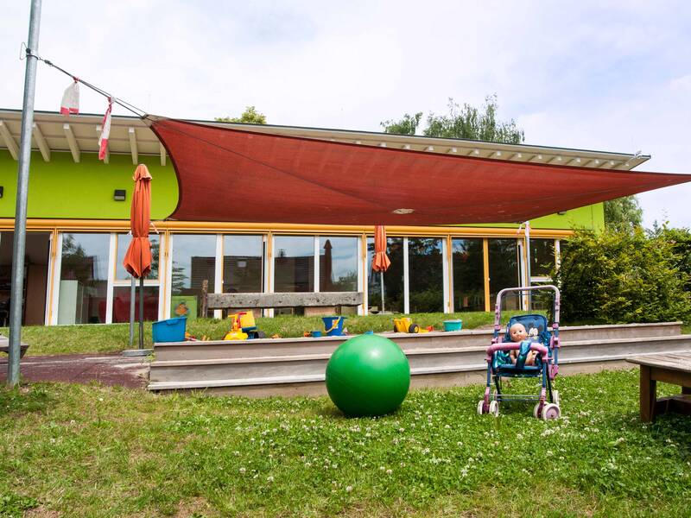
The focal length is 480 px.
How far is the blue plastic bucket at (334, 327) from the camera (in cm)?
648.8
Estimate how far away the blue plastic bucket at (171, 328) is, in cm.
509.4
